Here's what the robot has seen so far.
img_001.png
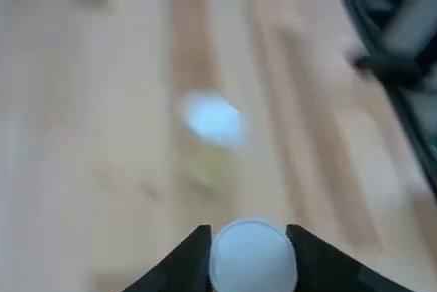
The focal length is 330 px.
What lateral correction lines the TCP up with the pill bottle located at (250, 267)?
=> Left 0.3 centimetres
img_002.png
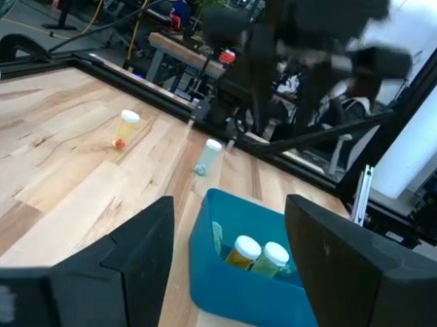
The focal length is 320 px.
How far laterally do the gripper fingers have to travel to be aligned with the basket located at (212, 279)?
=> Left 0.3 centimetres
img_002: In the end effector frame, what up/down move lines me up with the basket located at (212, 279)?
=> Down 15.7 centimetres
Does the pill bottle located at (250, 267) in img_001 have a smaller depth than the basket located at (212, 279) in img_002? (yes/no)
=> Yes
